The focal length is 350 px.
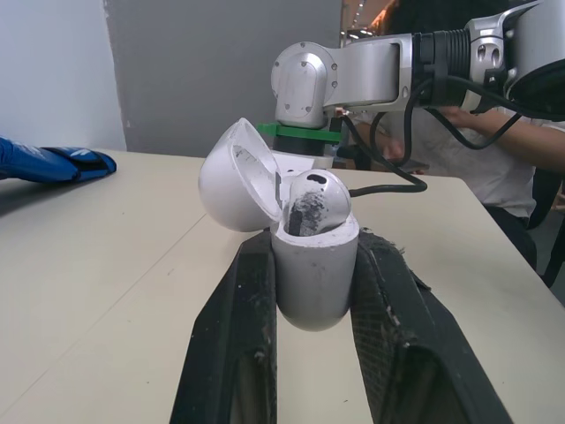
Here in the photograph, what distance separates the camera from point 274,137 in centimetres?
30.9

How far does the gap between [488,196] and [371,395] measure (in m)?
1.063

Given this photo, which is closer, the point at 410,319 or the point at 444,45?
the point at 410,319

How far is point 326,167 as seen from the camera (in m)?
0.312

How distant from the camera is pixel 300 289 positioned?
7.7 centimetres

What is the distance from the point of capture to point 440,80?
25.3 cm

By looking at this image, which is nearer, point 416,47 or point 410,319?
point 410,319

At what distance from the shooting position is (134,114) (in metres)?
0.836

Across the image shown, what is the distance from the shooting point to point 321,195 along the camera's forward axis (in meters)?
0.075

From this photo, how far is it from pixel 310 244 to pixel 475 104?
0.820 ft

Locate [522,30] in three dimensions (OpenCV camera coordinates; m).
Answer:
(0.166, -0.126, 0.237)

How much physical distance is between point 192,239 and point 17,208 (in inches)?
11.22

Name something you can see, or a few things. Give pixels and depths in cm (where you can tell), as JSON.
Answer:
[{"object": "person", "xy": [482, 133]}, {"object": "case", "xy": [312, 264], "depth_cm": 7.3}]

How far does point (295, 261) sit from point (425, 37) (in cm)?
25.4

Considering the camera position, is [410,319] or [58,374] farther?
[58,374]

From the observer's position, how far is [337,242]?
7.2 cm

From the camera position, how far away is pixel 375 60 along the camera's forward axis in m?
0.259

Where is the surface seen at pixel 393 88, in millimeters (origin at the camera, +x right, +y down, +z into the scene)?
(84, -94, 262)
